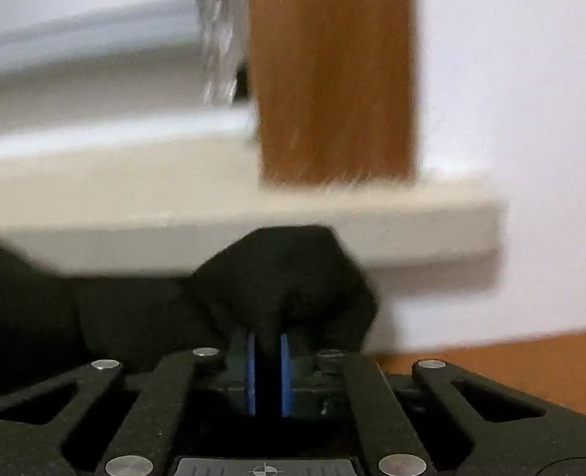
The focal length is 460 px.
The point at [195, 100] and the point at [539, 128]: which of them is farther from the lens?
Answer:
Looks like the point at [195, 100].
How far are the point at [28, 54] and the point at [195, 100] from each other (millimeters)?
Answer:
Roughly 138 mm.
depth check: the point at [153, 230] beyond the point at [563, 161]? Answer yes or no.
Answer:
No.
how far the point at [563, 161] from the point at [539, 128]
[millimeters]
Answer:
Just about 33 mm.
